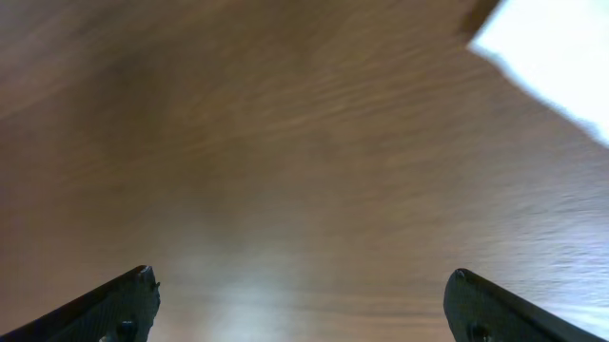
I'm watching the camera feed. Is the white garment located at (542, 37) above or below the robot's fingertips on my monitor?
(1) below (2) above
2
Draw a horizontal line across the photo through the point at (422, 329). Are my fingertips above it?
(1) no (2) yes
2
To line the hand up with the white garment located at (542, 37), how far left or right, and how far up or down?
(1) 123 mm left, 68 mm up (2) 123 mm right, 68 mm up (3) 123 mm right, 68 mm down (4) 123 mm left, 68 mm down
2
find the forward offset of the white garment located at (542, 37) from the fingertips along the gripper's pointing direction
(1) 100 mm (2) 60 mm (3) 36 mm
1
